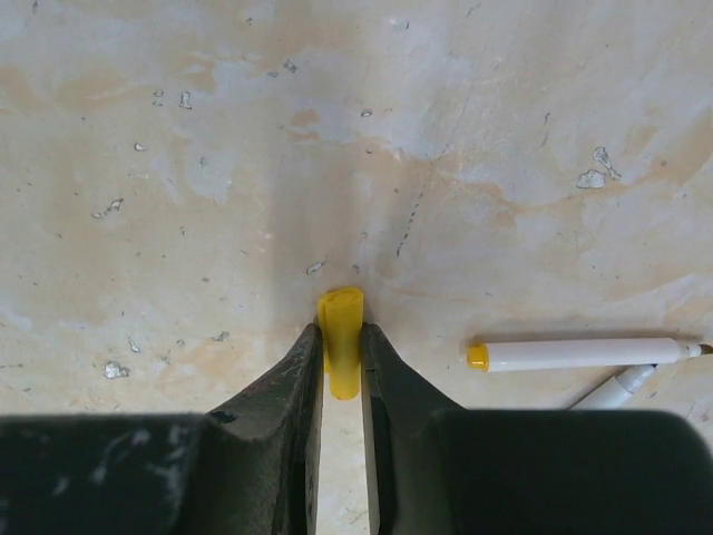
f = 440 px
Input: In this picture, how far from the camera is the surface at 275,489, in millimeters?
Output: 56
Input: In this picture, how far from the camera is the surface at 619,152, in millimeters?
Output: 121
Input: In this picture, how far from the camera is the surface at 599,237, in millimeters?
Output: 135
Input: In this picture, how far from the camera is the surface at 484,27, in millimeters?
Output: 105
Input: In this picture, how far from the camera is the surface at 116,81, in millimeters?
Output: 108
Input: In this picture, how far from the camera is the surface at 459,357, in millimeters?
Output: 158
